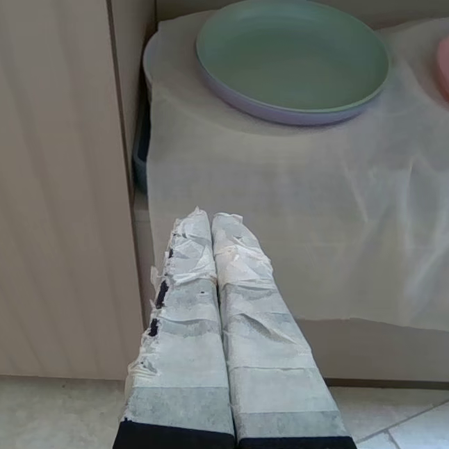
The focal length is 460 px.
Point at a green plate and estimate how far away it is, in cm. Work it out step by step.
Pixel: (293, 54)
Opposite edges: (197, 56), (388, 56)
Size in pixels = 388 - 197 = 191 px
Physical size ~ 20.0 cm
Depth = focal length * physical size / size in pixels = 460 * 20.0 / 191 = 48.2 cm
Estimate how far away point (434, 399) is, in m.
0.749
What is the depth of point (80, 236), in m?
0.447
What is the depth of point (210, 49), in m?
0.481
